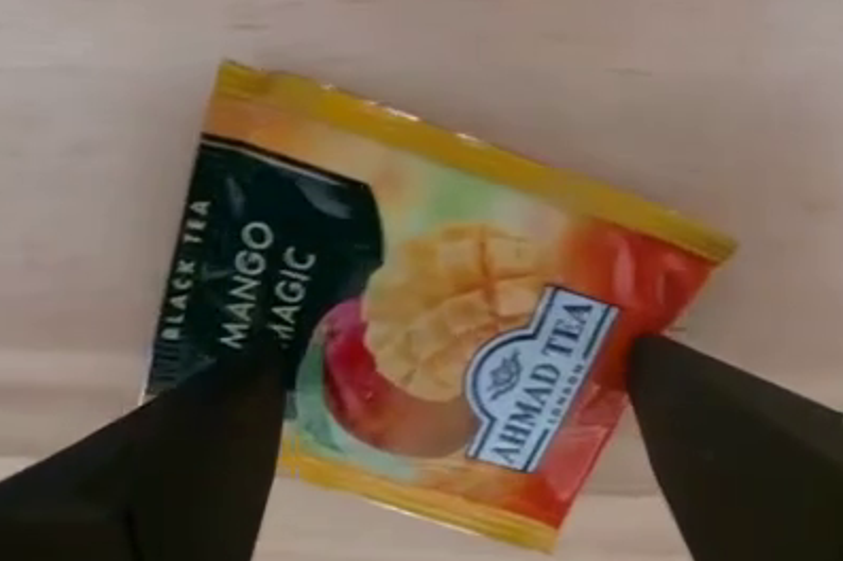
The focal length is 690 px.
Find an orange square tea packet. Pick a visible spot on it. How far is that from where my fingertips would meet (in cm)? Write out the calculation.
Where the fingertips would meet: at (466, 370), depth ≈ 11.0 cm
Orange square tea packet: at (442, 273), depth ≈ 9.9 cm
Ahead = object depth - fingertip depth = 9.9 - 11.0 = -1.1 cm
Right of the fingertips ≈ -0.4 cm
Down from the fingertips ≈ -1.6 cm
Total distance = sqrt(ahead^2 + right^2 + down^2) = sqrt((-1.1)^2 + (-0.4)^2 + (-1.6)^2) = 2.0 cm
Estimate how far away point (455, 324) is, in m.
0.10
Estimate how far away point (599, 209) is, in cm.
9.5
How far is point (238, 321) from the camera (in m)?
0.10
